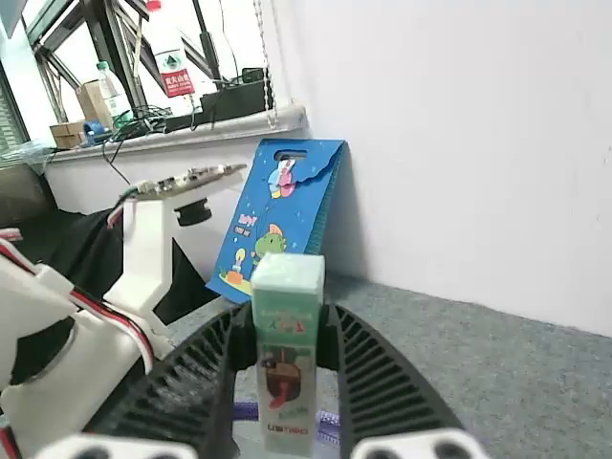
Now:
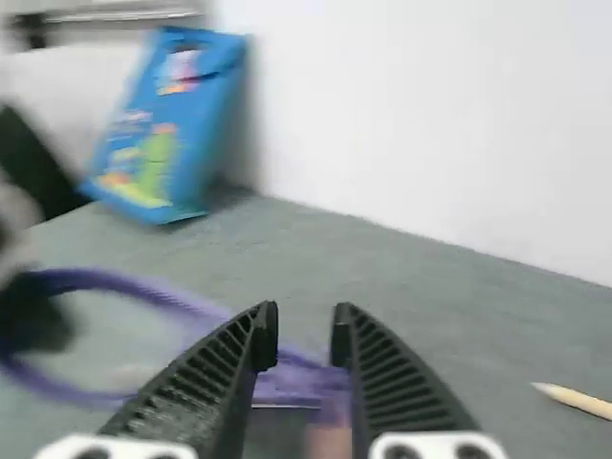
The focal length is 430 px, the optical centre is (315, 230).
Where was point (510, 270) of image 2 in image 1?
out of view
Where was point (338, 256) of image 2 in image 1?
[456, 349]
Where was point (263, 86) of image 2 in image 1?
[363, 182]
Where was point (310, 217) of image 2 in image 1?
[419, 305]
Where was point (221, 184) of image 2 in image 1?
[330, 274]
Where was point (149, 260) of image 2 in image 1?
hidden
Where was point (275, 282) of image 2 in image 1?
hidden
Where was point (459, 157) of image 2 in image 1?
[579, 238]
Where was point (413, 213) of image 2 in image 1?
[533, 298]
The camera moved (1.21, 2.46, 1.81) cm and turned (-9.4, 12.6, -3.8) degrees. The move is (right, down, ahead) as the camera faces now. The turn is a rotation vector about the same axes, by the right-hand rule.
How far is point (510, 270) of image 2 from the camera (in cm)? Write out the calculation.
Same point in image 1: out of view, so can't triangulate
Depth by eye ≈ 43.9 cm
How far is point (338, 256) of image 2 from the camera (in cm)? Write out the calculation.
Same point in image 1: (456, 349)
Lens distortion: small
Corrected for the turn = (456, 349) rotated by (9.4, -12.6, 3.8) degrees = (349, 277)
Shift in y = 277 - 256 = 21 px
Pixels from centre = 277 - 230 = 47 px
Depth = (focal length × move down - pixels from centre × move ahead) / shift = (430 × 2.46 - 47 × 1.81) / 21 = (1057.8 - 85.07) / 21 = 972.73 / 21 = 46.3 cm
